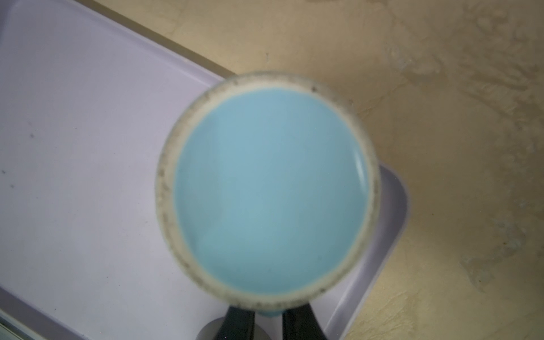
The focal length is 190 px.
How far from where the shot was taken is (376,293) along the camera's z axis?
0.164 m

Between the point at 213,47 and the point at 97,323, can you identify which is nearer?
the point at 213,47

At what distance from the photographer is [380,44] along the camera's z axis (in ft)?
0.495

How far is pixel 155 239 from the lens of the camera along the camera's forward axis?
0.570 ft

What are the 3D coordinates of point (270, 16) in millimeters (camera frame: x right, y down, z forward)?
(1, -115, 156)

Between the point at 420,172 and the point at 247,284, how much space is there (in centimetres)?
16.7

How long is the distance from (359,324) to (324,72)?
0.669ft

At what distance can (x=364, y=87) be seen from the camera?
0.154m

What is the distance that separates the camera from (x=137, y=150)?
6.67 inches

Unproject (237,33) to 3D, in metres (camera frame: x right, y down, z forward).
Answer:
(-0.026, -0.104, 0.159)

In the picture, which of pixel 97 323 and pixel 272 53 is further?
pixel 97 323

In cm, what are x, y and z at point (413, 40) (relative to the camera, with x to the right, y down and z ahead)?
(11.2, -9.2, 14.9)

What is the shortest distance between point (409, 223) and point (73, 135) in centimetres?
30.2

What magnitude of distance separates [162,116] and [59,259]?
0.164 meters

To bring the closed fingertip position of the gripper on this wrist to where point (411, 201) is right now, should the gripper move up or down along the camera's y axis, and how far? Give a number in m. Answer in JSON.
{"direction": "up", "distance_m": 0.024}

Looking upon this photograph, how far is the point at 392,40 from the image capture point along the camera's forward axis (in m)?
0.150

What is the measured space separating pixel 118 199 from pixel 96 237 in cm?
4.2

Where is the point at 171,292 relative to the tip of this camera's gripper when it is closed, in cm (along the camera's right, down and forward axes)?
(-8.8, 5.7, 8.1)

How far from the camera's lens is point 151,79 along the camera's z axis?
16.4cm

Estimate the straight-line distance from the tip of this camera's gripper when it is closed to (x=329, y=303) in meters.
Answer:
0.106

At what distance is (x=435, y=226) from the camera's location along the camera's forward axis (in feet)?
0.515

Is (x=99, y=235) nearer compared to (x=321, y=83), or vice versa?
(x=321, y=83)

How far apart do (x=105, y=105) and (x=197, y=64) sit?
9.0 centimetres

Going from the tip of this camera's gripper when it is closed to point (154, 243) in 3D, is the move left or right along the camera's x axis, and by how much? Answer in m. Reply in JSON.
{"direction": "left", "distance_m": 0.103}

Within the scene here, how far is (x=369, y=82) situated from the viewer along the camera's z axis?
15.3cm
